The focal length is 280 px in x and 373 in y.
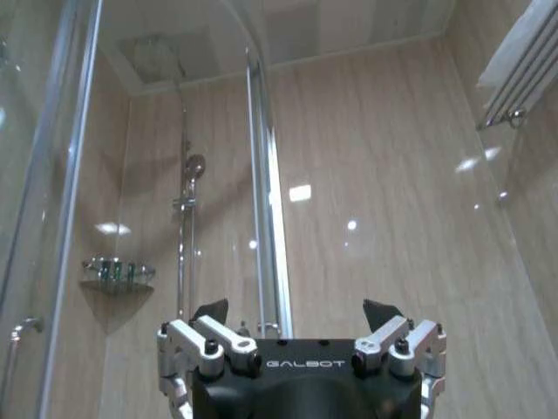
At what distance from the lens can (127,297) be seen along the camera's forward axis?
137.1 centimetres

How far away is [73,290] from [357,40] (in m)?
1.72

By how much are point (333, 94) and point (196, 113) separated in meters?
0.81

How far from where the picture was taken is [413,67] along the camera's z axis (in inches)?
64.90

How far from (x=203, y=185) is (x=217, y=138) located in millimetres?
233

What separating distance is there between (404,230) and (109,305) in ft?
4.76

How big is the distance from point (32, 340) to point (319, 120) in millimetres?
1388

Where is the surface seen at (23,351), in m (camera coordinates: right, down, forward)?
(-0.463, 0.185, 0.503)

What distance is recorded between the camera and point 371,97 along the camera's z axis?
1.61m

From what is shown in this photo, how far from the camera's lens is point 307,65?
1715mm

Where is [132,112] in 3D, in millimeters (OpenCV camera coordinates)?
(-917, -467, 1727)

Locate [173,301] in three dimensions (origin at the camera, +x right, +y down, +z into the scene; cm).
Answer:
(-51.5, 31.5, 134.9)

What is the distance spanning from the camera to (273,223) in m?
1.00

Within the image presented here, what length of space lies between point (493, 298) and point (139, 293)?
5.375ft

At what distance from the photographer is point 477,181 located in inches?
55.42

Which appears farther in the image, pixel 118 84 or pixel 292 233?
pixel 118 84

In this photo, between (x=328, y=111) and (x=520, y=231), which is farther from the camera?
(x=328, y=111)

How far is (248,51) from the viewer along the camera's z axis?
117.2 cm

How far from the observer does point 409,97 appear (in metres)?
1.59

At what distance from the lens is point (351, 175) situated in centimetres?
147.3

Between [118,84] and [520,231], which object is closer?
[520,231]
